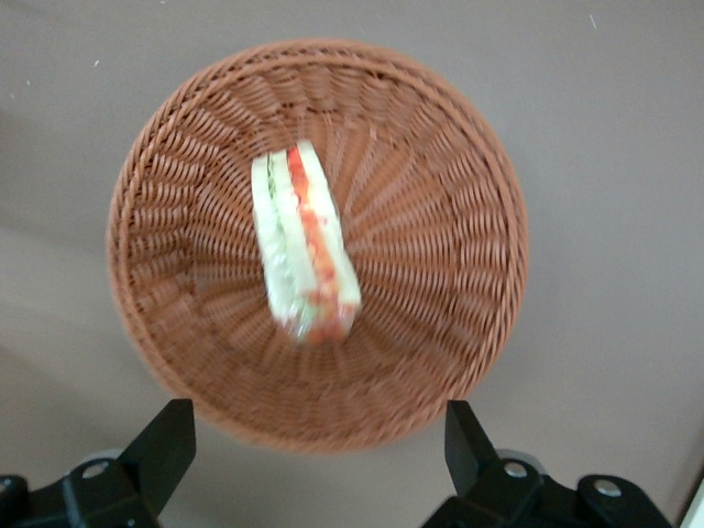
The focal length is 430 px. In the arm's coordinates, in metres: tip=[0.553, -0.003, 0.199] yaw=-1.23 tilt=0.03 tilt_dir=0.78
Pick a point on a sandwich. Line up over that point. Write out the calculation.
Sandwich: pixel (303, 248)
Going straight down, the gripper lands at: (336, 334)
Error right in the picture ~ -0.019 m
Error up in the picture ~ 0.052 m
Picture right, in the arm's axes = (cos(yaw), sin(yaw)) = (cos(-1.23), sin(-1.23)) = (0.334, -0.942)
Picture up, in the arm's axes = (-sin(yaw), cos(yaw)) = (0.942, 0.334)
Move = error right * picture right + error up * picture up = -0.019 * (0.334, -0.942) + 0.052 * (0.942, 0.334) = (0.043, 0.035) m
Goal = tip + move = (0.553, -0.003) + (0.043, 0.035) = (0.596, 0.032) m
Distance to move = sqrt(0.043**2 + 0.035**2) = 0.055 m
Lined up before moving (within 0.02 m)? 0.055 >= 0.02, so no
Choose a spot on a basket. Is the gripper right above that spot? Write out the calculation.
Basket: pixel (440, 275)
Going straight down, the gripper lands at: (336, 334)
Error right in the picture ~ 0.078 m
Error up in the picture ~ 0.023 m
Picture right, in the arm's axes = (cos(yaw), sin(yaw)) = (cos(-1.23), sin(-1.23)) = (0.334, -0.942)
Picture up, in the arm's axes = (-sin(yaw), cos(yaw)) = (0.942, 0.334)
Move = error right * picture right + error up * picture up = 0.078 * (0.334, -0.942) + 0.023 * (0.942, 0.334) = (0.048, -0.066) m
Goal = tip + move = (0.553, -0.003) + (0.048, -0.066) = (0.601, -0.069) m
Distance to move = sqrt(0.048**2 + (-0.066)**2) = 0.082 m
Lined up (within 0.02 m)? 0.082 >= 0.02, so no
